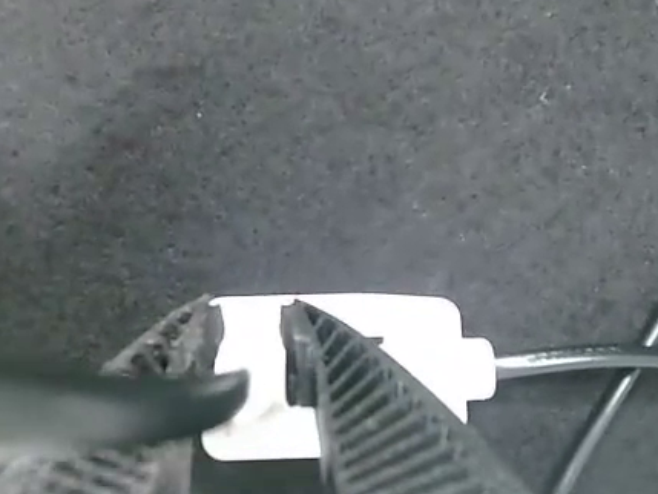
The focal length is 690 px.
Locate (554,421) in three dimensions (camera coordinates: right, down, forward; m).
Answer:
(0.047, 0.037, 0.150)

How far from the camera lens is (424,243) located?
151 mm

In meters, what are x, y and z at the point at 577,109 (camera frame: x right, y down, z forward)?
(0.055, -0.030, 0.156)

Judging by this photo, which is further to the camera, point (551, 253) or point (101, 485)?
point (551, 253)

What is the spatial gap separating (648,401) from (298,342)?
0.266ft

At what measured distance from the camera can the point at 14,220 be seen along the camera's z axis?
143 mm

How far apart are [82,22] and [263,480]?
0.342ft

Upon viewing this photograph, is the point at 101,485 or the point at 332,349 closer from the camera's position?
the point at 101,485

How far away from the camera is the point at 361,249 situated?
0.149 m

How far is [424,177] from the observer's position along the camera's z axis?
152mm

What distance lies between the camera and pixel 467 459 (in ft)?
0.302

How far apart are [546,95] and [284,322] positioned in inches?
3.07

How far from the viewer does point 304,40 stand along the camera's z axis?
0.499 feet

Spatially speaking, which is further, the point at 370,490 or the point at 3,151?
the point at 3,151

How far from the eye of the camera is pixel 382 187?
15.1cm

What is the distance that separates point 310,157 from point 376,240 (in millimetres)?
23

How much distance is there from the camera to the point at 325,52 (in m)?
0.152
